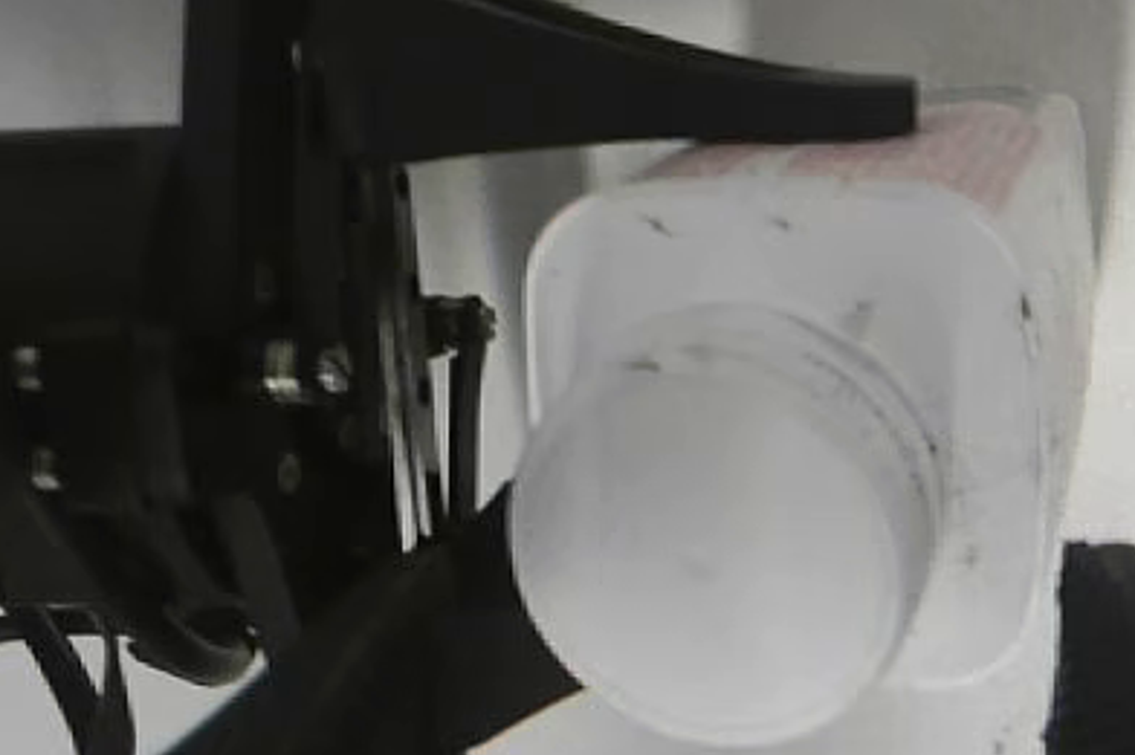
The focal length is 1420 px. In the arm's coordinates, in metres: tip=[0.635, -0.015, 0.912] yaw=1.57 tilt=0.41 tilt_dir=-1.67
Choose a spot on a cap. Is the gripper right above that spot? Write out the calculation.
Cap: pixel (710, 556)
Going straight down, the gripper lands at: (756, 652)
Error right in the image: about -0.004 m
Error up in the image: about 0.009 m
Image right, in the arm's axes = (cos(yaw), sin(yaw)) = (cos(1.57), sin(1.57)) = (0.001, 1.000)
Image up, in the arm's axes = (-sin(yaw), cos(yaw)) = (-1.000, 0.001)
Move = error right * image right + error up * image up = -0.004 * (0.001, 1.000) + 0.009 * (-1.000, 0.001) = (-0.009, -0.004) m
New position = tip + move = (0.635, -0.015) + (-0.009, -0.004) = (0.626, -0.019) m
Distance to move = sqrt((-0.009)^2 + (-0.004)^2) = 0.010 m
Lined up (within 0.02 m)? 0.010 < 0.02, so yes
